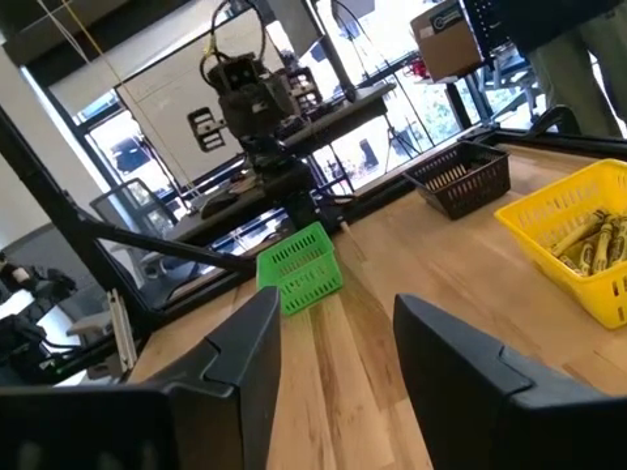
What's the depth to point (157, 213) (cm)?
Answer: Close to 336.2cm.
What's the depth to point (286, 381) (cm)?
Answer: I'd estimate 44.2cm.
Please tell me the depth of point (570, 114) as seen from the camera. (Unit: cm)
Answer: Roughly 64.2cm from the viewpoint.
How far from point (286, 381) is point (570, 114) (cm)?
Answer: Estimated: 57.2cm.
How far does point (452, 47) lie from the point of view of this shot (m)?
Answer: It's about 2.287m away.
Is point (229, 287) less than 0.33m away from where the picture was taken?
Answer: no
